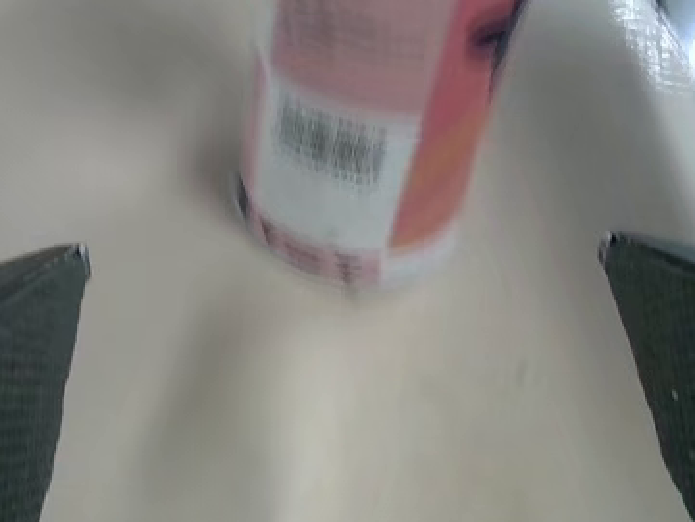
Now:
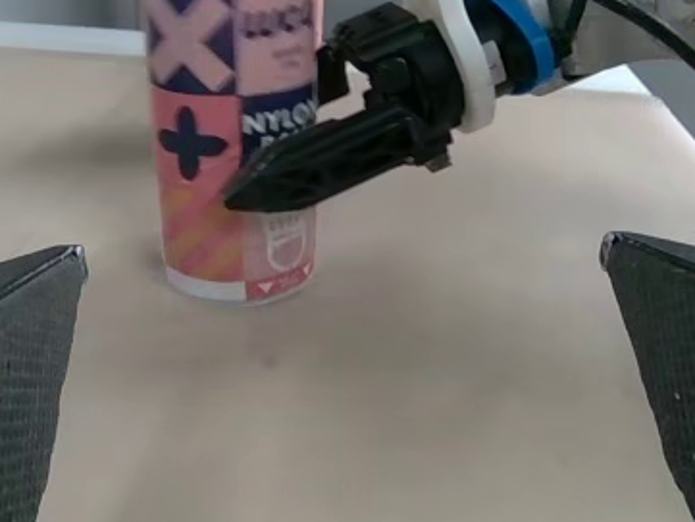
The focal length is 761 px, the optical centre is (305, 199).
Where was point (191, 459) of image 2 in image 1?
out of view
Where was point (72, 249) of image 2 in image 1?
on the gripper
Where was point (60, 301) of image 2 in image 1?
on the gripper
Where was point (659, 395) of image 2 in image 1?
on the gripper
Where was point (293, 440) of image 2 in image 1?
out of view
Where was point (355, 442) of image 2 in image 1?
out of view
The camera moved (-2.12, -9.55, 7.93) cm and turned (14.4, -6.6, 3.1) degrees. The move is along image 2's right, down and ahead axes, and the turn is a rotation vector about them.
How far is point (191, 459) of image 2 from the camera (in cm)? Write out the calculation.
In image 1: out of view, so can't triangulate
Depth by eye ≈ 25.1 cm
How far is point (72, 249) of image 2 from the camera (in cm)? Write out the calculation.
In image 1: it moves with the camera, so can't triangulate
Depth by eye ≈ 9.9 cm
